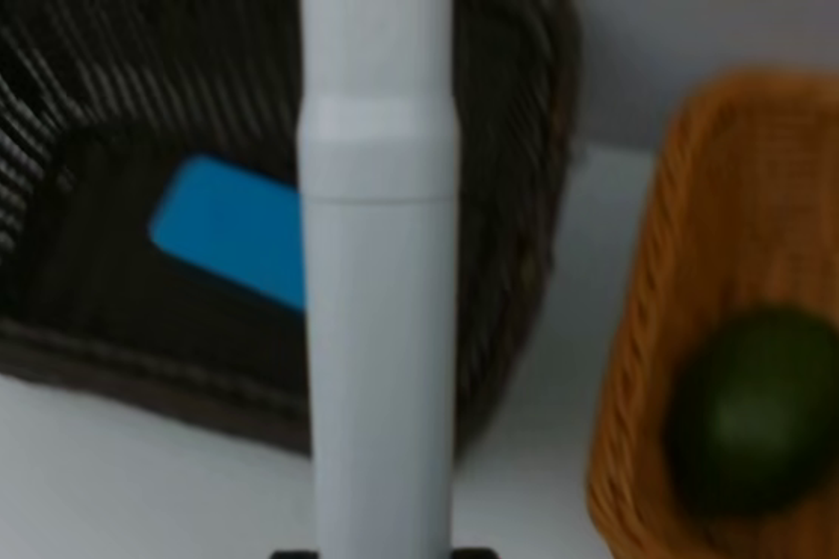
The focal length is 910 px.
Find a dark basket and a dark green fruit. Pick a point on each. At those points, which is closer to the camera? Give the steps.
Dark basket: at (40, 120), depth ≈ 47.8 cm
Dark green fruit: at (755, 411), depth ≈ 34.2 cm
Compare the depths: 34.2 < 47.8
Closer to the camera: dark green fruit
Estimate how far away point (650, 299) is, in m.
0.36
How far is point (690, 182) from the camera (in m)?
0.38
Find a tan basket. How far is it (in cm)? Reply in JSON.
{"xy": [741, 233], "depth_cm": 40.9}
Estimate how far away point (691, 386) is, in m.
0.36
